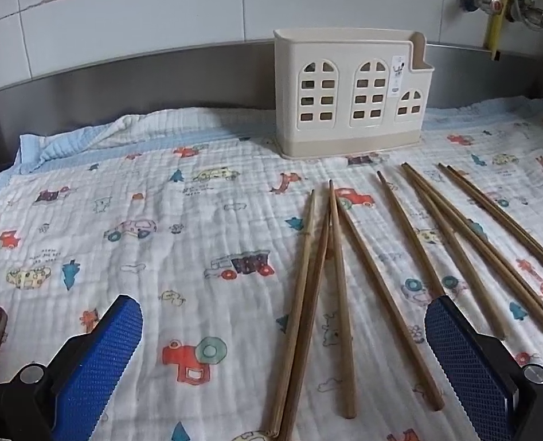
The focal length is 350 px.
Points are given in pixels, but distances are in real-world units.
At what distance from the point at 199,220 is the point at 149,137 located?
0.195 metres

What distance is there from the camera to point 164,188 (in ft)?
1.193

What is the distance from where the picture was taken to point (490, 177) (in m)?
0.371

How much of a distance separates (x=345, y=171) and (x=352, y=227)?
101 millimetres

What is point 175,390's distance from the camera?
7.77 inches

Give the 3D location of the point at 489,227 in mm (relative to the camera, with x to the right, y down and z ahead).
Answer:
(216, 10, 304)

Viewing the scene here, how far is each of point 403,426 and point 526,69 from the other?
2.324ft

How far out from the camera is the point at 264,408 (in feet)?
0.622

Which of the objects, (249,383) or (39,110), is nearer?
(249,383)

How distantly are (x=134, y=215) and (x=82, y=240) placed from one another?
0.058 meters

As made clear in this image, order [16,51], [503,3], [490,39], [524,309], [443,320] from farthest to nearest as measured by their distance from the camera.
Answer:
[490,39] > [503,3] > [16,51] > [524,309] > [443,320]

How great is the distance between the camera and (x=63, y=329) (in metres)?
0.227

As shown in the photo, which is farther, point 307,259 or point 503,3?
point 503,3

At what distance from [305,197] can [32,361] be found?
11.24 inches

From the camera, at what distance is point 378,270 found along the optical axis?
0.265m

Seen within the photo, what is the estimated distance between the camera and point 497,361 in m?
0.071

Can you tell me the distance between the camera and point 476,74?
520 mm

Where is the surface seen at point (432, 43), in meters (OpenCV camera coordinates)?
(0.271, -0.297, 0.499)

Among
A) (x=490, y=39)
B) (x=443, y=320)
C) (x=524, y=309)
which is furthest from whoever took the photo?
(x=490, y=39)

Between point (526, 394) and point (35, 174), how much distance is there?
1.711 ft

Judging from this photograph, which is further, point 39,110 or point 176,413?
point 39,110

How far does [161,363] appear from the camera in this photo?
8.33 inches

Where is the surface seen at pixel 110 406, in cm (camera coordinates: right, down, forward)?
(-10.1, 11.8, 18.4)
